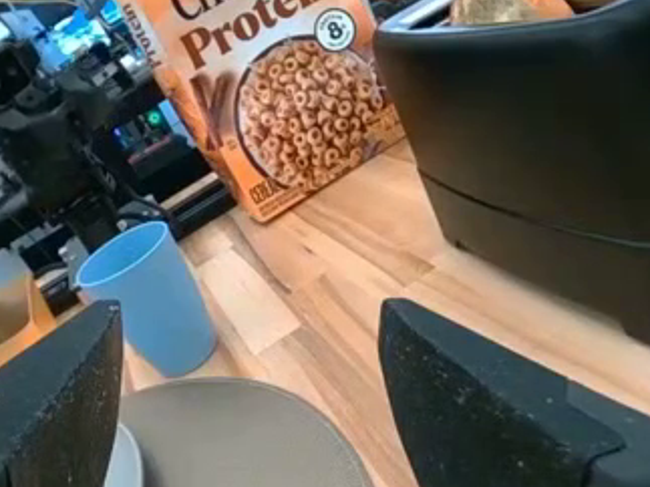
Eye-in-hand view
From the camera, how far is the spot at (204, 51)? Use centimetres. No need to be exact.

57 cm.

From the camera, how far is the spot at (282, 413)? Use centimetres. No need to be exact.

40 cm.

From the camera, how far is the spot at (421, 463)? Use centimetres. No need to be exact.

10 cm.

From the camera, how far is the spot at (471, 276)? Use centimetres. No need to be exact.

44 cm.

From the camera, how far is the spot at (463, 389)? Use centimetres. No need to be exact.

9 cm.

